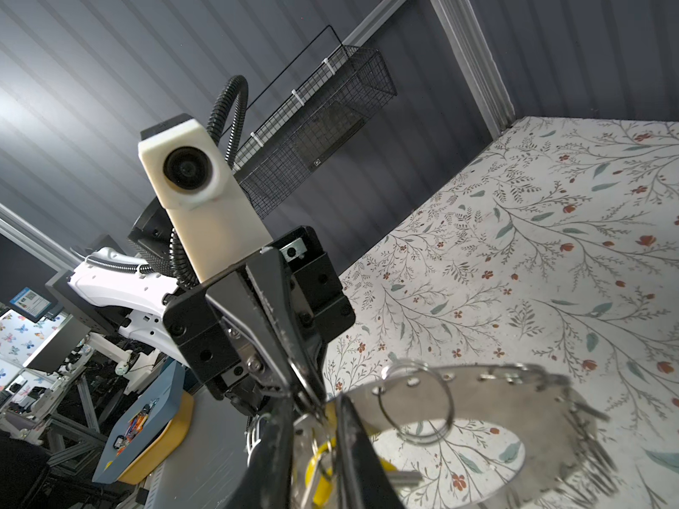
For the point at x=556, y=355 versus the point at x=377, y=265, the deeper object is the point at x=377, y=265.
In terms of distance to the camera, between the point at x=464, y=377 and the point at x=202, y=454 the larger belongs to the point at x=202, y=454.
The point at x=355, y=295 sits 0.673 metres from the camera.
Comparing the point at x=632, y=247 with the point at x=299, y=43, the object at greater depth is the point at x=299, y=43.
